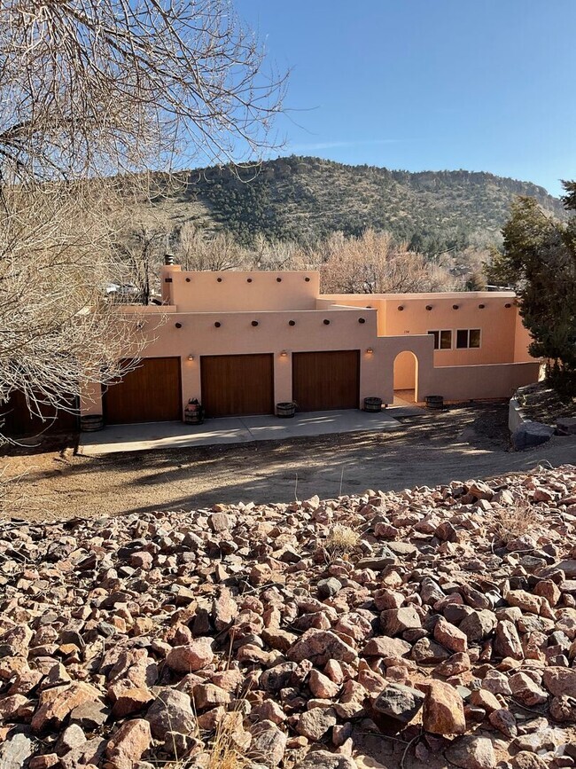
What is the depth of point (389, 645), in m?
3.436
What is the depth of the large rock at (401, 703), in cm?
284.6
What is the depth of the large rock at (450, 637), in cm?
347.5
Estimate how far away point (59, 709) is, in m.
2.949
